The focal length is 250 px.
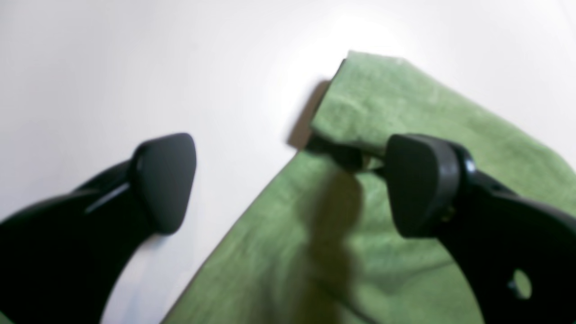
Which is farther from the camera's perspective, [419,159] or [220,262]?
[220,262]

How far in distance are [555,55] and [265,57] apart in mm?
221

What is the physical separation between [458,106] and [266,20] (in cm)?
11.9

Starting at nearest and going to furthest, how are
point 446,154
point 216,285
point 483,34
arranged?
point 446,154 < point 216,285 < point 483,34

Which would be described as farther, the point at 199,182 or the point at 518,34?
the point at 518,34

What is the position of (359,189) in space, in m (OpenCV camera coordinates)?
(0.037, 0.014, 0.136)

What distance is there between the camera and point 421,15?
0.160 m

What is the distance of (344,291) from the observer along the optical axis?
13.2cm

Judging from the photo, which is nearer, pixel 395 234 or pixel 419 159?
pixel 419 159

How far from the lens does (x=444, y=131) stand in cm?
13.4

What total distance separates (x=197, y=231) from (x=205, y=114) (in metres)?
0.061

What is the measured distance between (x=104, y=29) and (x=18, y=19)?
0.039m

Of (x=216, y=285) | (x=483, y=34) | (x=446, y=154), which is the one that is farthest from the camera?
(x=483, y=34)

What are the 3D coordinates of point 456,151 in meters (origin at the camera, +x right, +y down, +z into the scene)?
(0.045, -0.003, 0.067)

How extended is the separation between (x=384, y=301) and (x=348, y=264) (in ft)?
0.109

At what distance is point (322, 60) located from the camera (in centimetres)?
14.4

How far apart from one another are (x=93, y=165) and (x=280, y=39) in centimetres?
11.7

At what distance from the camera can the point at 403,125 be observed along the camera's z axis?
12.6 centimetres

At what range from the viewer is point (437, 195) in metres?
0.065

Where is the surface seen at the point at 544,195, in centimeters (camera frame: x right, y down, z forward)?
(16.2, 2.0, 15.4)

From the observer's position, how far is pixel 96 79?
0.121 meters

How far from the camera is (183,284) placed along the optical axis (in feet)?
0.397

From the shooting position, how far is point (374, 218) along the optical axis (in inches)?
5.36
